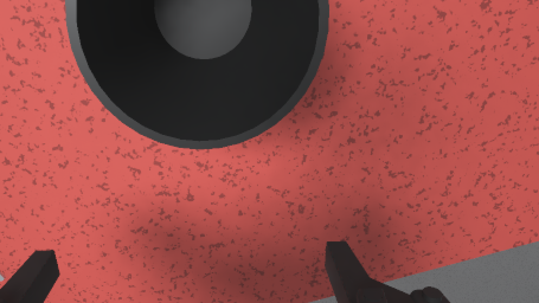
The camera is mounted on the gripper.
how far left-right is the surface at x=74, y=176 relative to the hand -> left 7.7 centimetres
Find how much the cup is above or below the end effector axis, per the wrist camera. -> up 5.7 centimetres
distance left right from fingers to the surface at x=38, y=208? -> left 10.1 centimetres
